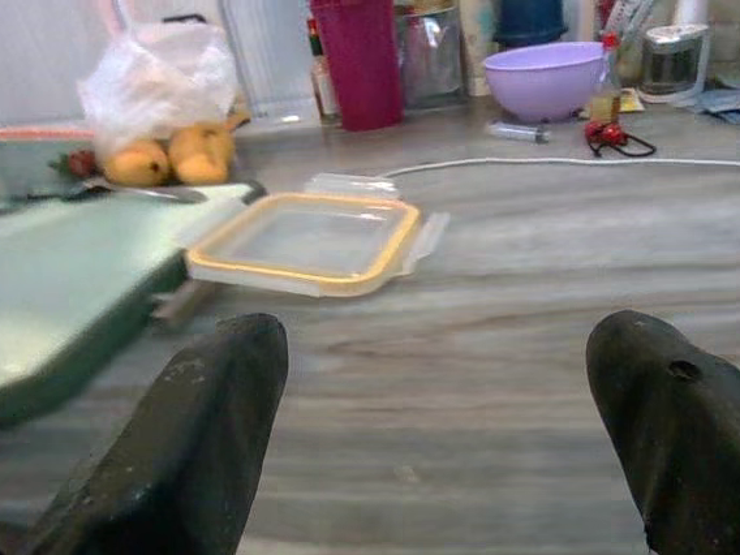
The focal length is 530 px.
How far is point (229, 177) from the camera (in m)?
0.547
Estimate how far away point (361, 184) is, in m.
0.438
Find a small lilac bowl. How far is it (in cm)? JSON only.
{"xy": [542, 84], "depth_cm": 51.9}
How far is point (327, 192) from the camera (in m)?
0.428
